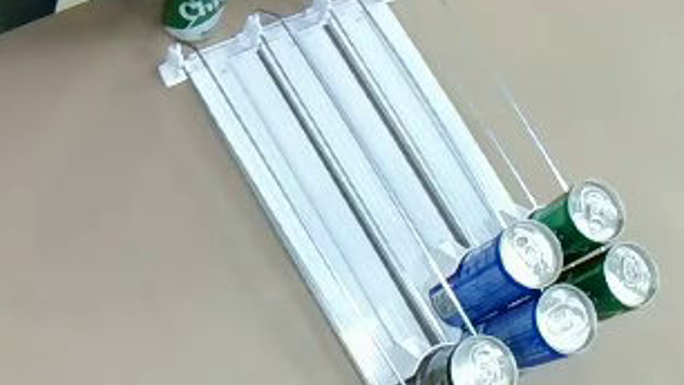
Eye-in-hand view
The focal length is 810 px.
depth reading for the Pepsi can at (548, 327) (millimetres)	566
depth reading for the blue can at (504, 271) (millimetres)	569
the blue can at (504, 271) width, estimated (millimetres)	48
